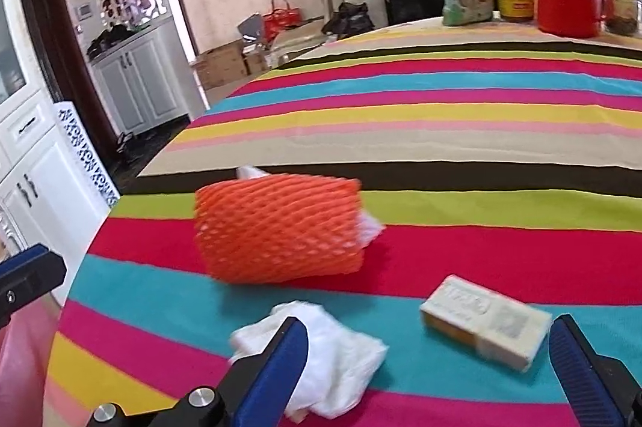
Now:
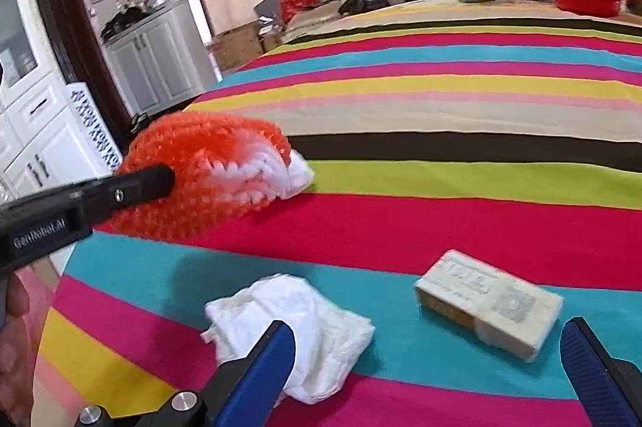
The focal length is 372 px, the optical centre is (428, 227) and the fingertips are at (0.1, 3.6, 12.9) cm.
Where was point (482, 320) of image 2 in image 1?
[482, 337]
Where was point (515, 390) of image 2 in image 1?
[513, 397]
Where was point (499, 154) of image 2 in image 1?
[489, 182]
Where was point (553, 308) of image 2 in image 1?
[544, 324]
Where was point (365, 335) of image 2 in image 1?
[378, 354]
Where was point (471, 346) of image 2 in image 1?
[472, 361]
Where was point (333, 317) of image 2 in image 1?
[348, 339]
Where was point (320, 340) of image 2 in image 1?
[337, 360]
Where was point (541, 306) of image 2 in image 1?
[533, 323]
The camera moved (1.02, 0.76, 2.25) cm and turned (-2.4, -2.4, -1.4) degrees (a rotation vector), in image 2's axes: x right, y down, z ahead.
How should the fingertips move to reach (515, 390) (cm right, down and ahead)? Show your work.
In image 1: (513, 397)
Lens distortion: too large to triangulate
Estimated depth ≈ 15.4 cm
Right of the camera ≈ 3.9 cm
Down from the camera ≈ 7.4 cm
Offset = (right, down, depth) - fingertips = (3.9, 7.4, 15.4) - (0.1, 3.6, 12.9) = (3.8, 3.8, 2.5) cm
If I closed now, would that point be between the fingertips? no
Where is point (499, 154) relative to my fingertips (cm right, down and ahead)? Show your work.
In image 1: (489, 182)
Lens distortion: too large to triangulate
Estimated depth ≈ 28.0 cm
Right of the camera ≈ 5.5 cm
Down from the camera ≈ -5.7 cm
Offset = (right, down, depth) - fingertips = (5.5, -5.7, 28.0) - (0.1, 3.6, 12.9) = (5.4, -9.3, 15.1) cm
If I closed now, would that point be between the fingertips? no
